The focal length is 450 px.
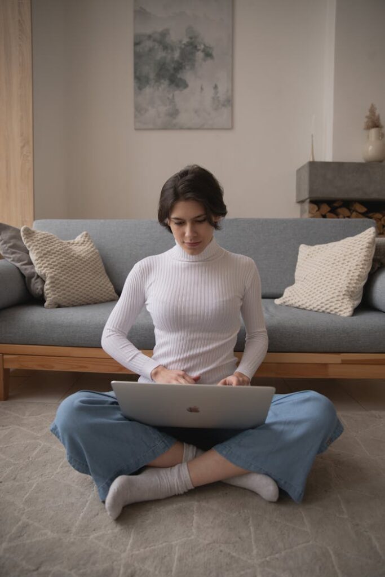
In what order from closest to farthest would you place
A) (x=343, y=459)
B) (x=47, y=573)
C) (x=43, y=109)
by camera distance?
1. (x=47, y=573)
2. (x=343, y=459)
3. (x=43, y=109)

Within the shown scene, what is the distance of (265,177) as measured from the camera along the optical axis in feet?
14.3

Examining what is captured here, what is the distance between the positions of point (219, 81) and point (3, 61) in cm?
190

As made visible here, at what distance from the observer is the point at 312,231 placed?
8.51ft

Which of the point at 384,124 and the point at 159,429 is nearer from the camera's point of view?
the point at 159,429

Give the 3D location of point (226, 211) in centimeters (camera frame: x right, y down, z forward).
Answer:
(10, -24, 139)

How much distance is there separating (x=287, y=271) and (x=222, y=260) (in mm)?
1174

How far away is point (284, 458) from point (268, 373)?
0.76 meters

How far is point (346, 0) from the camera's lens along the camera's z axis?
4.01 metres

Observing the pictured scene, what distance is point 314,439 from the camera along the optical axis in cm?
121

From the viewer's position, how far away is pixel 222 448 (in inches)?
48.4

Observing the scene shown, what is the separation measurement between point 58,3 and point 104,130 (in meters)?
1.20

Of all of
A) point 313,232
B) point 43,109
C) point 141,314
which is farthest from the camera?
point 43,109

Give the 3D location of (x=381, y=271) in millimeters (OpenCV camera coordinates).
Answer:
(907, -80, 2158)

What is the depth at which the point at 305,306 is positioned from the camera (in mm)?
2154

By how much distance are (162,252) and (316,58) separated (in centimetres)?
288

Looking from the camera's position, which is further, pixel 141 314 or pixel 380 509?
pixel 141 314

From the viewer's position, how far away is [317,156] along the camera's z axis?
4.31m

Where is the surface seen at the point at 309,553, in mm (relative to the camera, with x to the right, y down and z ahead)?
(267, 607, 1032)

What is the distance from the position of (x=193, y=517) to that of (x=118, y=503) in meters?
0.20

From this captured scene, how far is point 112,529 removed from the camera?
1.12 meters

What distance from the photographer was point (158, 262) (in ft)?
4.75

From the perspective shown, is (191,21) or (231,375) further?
(191,21)
